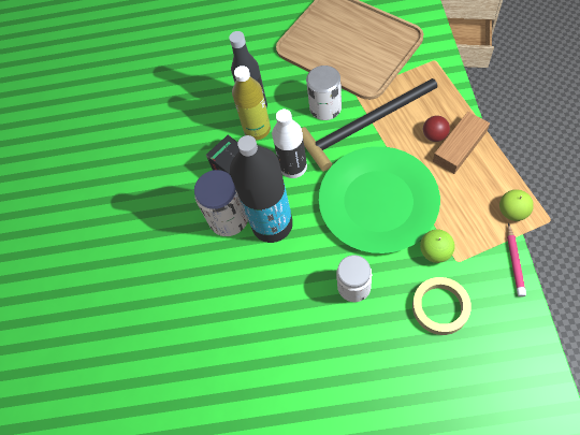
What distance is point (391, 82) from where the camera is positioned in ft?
4.321

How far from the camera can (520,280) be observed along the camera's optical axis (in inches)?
42.18

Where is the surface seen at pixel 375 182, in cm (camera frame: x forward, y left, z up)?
(120.6, -18.2, 7.6)

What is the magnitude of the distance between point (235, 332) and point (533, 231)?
48.87 inches

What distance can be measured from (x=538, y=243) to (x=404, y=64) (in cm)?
90.9

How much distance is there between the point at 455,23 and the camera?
232.1cm

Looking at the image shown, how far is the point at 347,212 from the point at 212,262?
11.76 inches

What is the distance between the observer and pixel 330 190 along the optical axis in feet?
3.927

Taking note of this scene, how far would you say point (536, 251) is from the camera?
74.05 inches

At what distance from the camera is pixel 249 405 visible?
1.043m

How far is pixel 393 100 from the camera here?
1267 millimetres

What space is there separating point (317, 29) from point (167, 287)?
0.736 meters

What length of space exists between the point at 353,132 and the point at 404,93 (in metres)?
0.149

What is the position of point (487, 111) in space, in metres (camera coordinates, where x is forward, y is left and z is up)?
(2.135, -0.748, 0.404)

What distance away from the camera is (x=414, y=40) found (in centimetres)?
136.2

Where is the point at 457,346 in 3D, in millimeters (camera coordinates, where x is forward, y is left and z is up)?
(1049, -306, -236)

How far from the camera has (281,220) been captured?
1107 mm
